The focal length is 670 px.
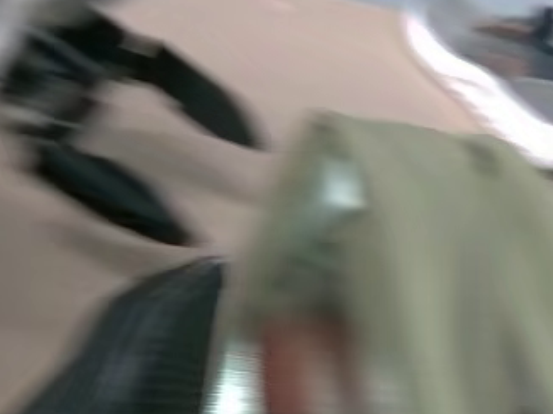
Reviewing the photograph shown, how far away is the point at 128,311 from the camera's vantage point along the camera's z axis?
81 mm

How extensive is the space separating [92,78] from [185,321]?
9.66 inches

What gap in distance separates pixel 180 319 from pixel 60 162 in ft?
0.799

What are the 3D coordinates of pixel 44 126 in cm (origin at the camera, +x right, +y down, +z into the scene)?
(-9.8, -3.4, 30.4)

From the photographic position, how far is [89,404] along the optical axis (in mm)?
66

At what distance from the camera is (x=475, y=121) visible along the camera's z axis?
62.4 centimetres

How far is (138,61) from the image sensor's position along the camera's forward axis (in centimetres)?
34.5

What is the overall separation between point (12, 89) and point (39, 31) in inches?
1.05

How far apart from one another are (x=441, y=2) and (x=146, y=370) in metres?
0.711

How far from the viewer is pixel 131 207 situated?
0.313 meters

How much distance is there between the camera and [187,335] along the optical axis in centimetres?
8.3

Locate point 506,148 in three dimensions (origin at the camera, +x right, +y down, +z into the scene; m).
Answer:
(0.097, -0.025, 0.275)

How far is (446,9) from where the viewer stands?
0.703m

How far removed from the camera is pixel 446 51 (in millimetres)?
650

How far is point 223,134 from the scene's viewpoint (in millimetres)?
364

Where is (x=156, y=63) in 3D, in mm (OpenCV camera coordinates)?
(-59, -72, 352)
